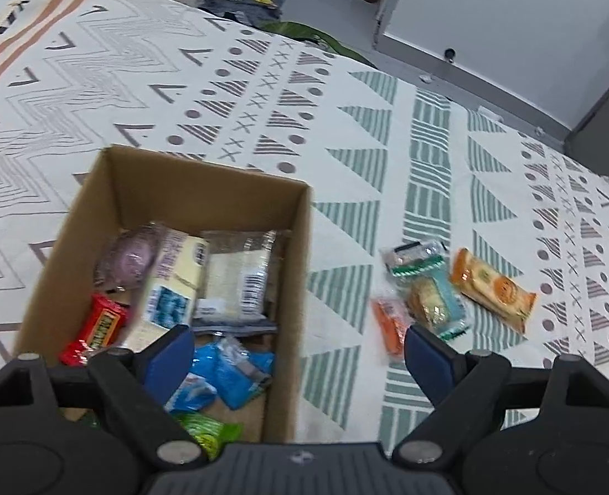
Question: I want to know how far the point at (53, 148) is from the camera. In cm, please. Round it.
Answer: Around 36 cm.

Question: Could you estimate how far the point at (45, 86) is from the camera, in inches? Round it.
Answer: Around 16 in.

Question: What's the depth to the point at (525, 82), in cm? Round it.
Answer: Around 136 cm.

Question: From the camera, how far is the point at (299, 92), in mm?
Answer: Around 490 mm.

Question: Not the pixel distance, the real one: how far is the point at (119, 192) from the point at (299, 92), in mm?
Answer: Around 281 mm.

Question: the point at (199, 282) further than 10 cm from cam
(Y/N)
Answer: Y.

